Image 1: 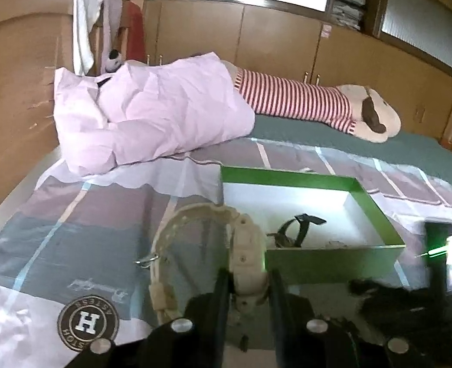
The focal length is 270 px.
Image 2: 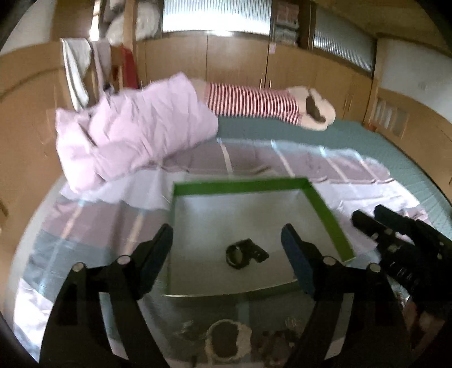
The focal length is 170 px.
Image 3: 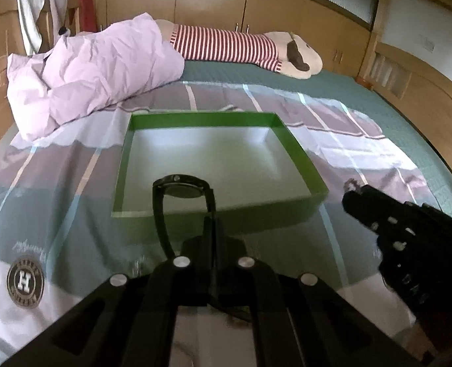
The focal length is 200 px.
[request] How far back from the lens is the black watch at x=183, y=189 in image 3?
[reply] 13.3 centimeters.
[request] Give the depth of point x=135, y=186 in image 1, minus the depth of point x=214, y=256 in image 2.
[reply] 23.0 centimeters.
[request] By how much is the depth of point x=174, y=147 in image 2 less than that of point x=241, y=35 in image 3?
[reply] 30.0 centimeters.
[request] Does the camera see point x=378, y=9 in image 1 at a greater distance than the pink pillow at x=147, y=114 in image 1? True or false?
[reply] True.
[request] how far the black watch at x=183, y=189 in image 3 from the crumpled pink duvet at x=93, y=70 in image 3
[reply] 47.0 centimeters.
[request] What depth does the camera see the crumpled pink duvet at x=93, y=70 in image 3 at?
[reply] 36.3 centimeters.
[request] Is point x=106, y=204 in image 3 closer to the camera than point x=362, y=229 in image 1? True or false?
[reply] True.
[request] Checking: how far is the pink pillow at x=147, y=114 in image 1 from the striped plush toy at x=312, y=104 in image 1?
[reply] 71.0 centimeters.
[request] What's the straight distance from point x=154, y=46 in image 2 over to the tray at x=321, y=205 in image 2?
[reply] 114.7 centimeters.
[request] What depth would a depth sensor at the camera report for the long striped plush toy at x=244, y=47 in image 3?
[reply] 78.2 centimeters.
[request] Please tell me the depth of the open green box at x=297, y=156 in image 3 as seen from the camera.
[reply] 32.2 centimeters.
